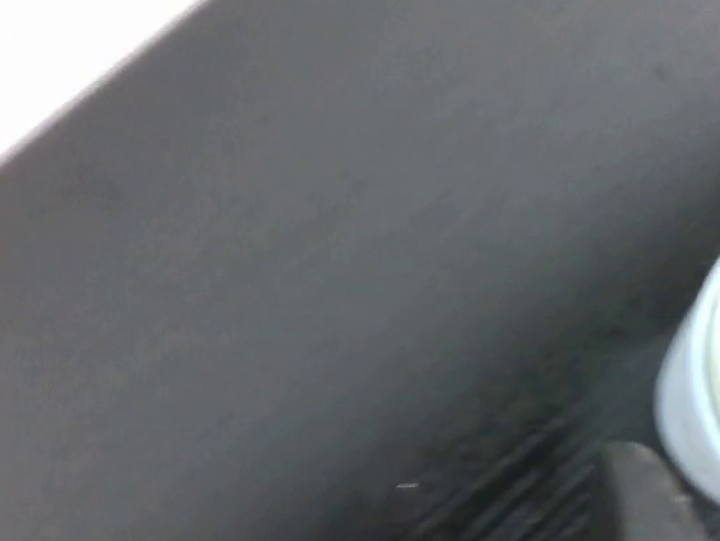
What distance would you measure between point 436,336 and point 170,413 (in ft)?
0.316

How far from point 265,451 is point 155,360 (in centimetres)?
5.2

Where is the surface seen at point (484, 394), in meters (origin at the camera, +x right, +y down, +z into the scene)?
(0.042, 0.042, 0.280)

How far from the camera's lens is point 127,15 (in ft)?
1.116

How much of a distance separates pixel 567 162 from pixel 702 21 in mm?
74

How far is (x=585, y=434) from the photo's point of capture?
0.888ft

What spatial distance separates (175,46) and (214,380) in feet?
0.443

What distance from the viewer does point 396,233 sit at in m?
0.301

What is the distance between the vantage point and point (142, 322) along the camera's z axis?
30.5 cm

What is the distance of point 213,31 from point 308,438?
0.541ft

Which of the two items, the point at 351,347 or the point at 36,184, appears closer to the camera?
the point at 351,347

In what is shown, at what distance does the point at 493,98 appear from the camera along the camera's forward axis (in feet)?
1.023

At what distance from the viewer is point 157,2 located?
13.40 inches

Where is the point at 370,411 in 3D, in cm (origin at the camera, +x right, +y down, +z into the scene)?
(0.3, 4.8, 28.4)

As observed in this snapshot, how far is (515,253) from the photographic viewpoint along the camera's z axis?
0.961 feet

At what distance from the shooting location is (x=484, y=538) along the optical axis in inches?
10.45

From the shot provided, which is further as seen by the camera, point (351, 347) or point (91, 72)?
point (91, 72)

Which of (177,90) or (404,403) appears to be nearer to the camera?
(404,403)

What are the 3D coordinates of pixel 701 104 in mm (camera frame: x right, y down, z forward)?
(122, -59, 299)

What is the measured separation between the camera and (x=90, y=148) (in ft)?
1.079

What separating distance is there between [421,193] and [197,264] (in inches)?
3.36
